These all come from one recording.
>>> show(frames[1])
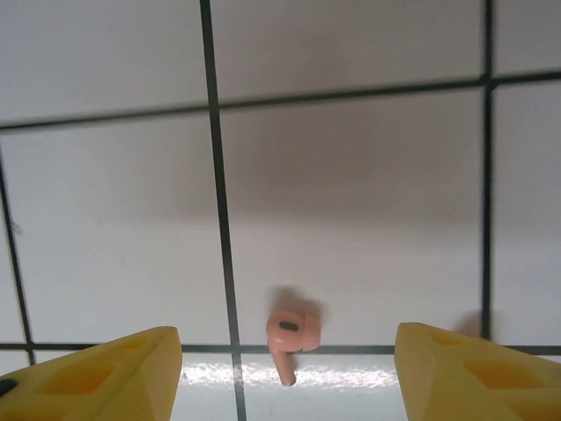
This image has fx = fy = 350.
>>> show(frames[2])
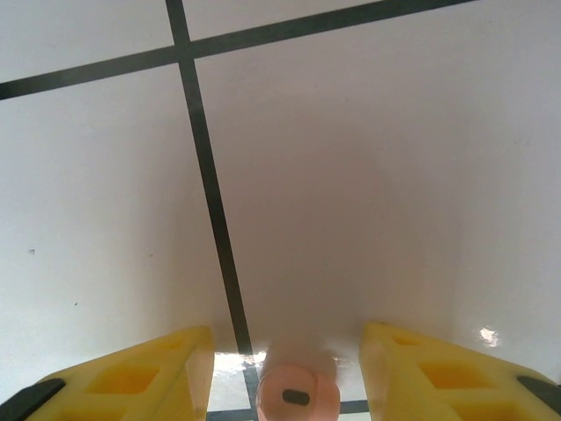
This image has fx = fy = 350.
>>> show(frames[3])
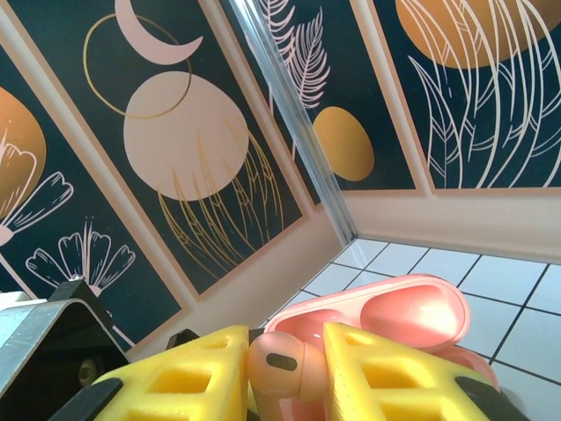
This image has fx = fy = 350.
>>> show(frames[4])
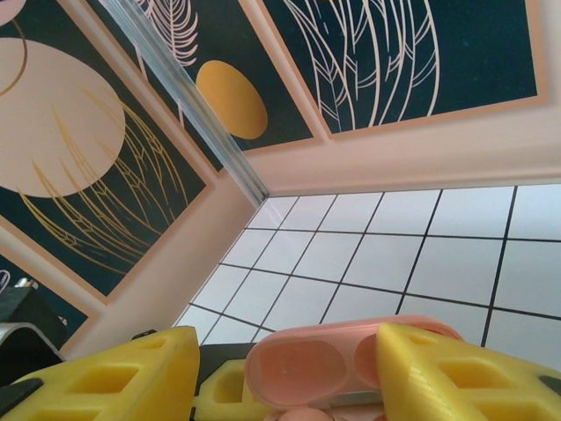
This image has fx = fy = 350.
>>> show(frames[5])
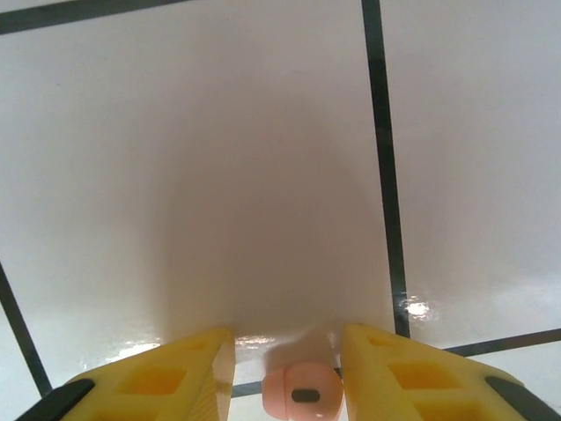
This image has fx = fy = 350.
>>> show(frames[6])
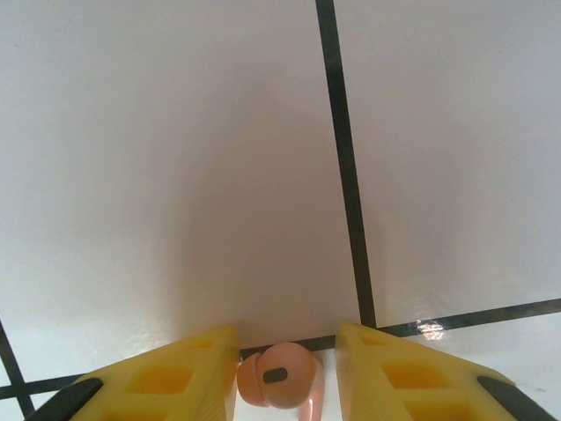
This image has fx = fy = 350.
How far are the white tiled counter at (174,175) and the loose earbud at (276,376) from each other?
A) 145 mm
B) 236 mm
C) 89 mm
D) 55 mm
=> D)
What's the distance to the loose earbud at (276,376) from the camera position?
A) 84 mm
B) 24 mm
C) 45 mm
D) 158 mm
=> A)
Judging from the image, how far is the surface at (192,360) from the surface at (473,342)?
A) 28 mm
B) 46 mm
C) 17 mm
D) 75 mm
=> D)
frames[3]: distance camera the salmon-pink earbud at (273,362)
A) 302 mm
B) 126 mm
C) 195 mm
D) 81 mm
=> D)
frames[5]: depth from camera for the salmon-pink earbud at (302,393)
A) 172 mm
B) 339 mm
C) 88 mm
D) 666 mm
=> C)
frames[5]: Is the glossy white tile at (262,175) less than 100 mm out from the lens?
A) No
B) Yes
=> B)
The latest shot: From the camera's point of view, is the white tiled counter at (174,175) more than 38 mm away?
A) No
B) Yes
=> B)
